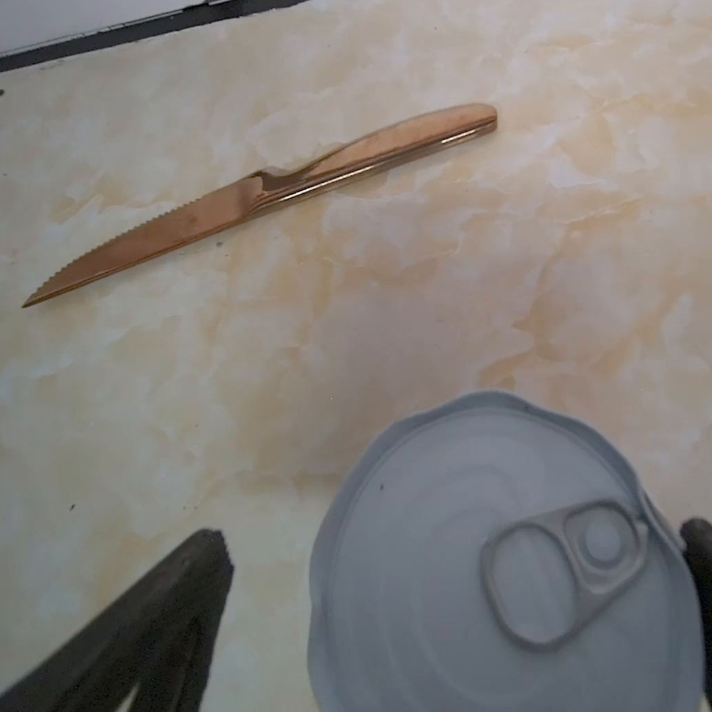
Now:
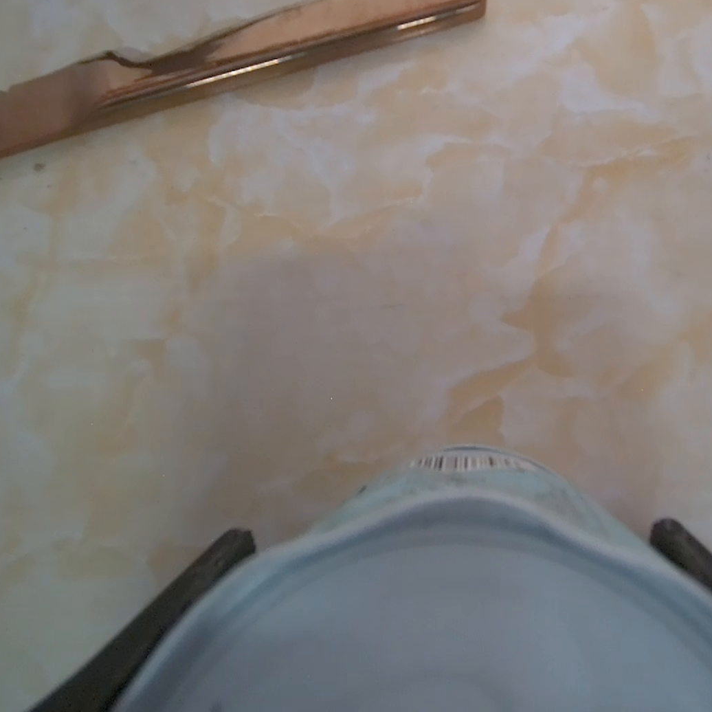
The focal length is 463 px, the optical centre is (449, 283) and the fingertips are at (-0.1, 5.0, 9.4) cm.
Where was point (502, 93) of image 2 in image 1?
[509, 178]
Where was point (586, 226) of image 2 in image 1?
[568, 262]
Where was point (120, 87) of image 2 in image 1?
[268, 192]
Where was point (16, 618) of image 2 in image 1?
[216, 518]
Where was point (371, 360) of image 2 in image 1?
[428, 355]
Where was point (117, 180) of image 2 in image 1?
[266, 249]
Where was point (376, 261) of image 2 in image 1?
[430, 292]
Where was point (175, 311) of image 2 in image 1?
[305, 329]
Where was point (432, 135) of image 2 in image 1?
[464, 209]
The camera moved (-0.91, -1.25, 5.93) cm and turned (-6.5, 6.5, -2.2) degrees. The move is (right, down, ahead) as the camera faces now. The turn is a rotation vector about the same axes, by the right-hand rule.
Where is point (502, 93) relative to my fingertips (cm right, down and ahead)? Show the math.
Same point in image 1: (509, 178)
Lens distortion: small
With the camera's turn undone = (509, 178) rotated by (6.5, -6.5, 2.2) degrees = (462, 124)
Parallax in x = 462 - 502 = -40 px
Pixels from centre = 462 - 449 = 13 px
Depth = (focal length * move right - pixels from centre * move ahead) / parallax = (463 * (-0.91) - 13 * 5.93) / (-40) = (-421.33 - 77.09) / (-40) = -498.42 / (-40) = 12.5 cm
Right of the camera ~ 1.4 cm
Down from the camera ~ -4.8 cm
From the fingertips = (right, down, depth) - fingertips = (1.4, -4.8, 12.5) - (-0.1, 5.0, 9.4) = (1.5, -9.8, 3.1) cm
Would the fingertips close on that exact spot? no
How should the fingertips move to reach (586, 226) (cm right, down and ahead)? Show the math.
Same point in image 1: (568, 262)
Lens distortion: small
With the camera's turn undone = (568, 262) rotated by (6.5, -6.5, 2.2) degrees = (516, 213)
Parallax in x = 516 - 586 = -70 px
Pixels from centre = 516 - 449 = 67 px
Depth = (focal length * move right - pixels from centre * move ahead) / parallax = (463 * (-0.91) - 67 * 5.93) / (-70) = (-421.33 - 397.31) / (-70) = -818.64 / (-70) = 11.7 cm
Right of the camera = (x - centre x) * depth / focal length = (586 - 449) * 11.7 / 463 = 3.5 cm
Down from the camera = (y - centre y) * depth / focal length = (226 - 283) * 11.7 / 463 = -1.4 cm
From the fingertips = (right, down, depth) - fingertips = (3.5, -1.4, 11.7) - (-0.1, 5.0, 9.4) = (3.6, -6.4, 2.3) cm
Would the fingertips close on that exact spot? no
